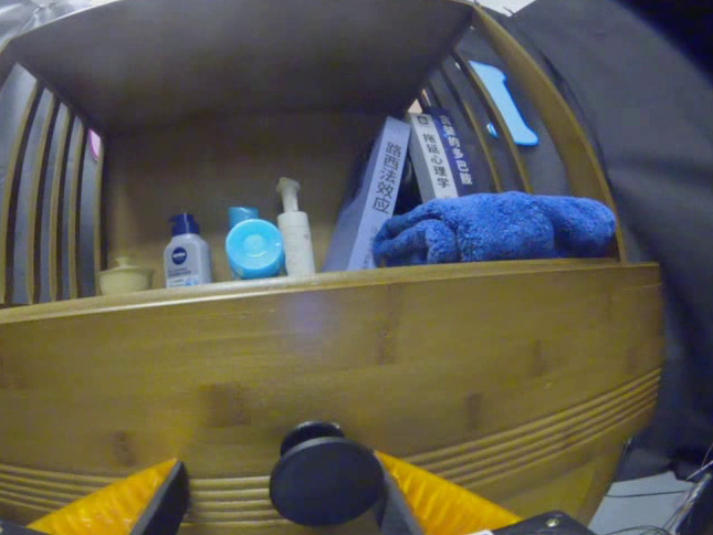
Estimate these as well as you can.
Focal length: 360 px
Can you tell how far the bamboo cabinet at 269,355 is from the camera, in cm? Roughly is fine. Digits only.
16
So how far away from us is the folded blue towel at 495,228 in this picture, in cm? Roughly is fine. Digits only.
22
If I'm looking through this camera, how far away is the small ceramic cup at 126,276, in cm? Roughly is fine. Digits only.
38
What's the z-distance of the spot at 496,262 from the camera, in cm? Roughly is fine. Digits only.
21
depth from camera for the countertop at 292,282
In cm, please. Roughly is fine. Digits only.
17
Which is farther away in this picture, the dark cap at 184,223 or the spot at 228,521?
dark cap at 184,223
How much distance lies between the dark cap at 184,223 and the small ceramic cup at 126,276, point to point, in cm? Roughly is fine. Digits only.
11
